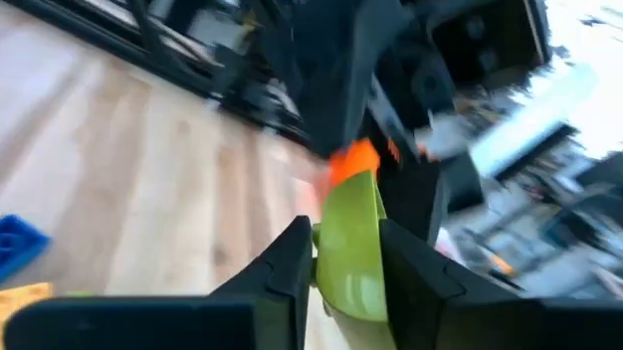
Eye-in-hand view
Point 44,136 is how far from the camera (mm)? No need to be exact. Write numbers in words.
Three hundred four millimetres
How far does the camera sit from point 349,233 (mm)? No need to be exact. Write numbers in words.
One hundred millimetres
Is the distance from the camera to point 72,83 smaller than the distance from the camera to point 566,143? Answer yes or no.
Yes
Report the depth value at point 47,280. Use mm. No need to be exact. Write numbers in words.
Two hundred thirty-one millimetres
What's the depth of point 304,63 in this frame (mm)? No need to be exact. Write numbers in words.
One hundred thirty-one millimetres
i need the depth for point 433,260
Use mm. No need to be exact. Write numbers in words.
Seventy-four millimetres
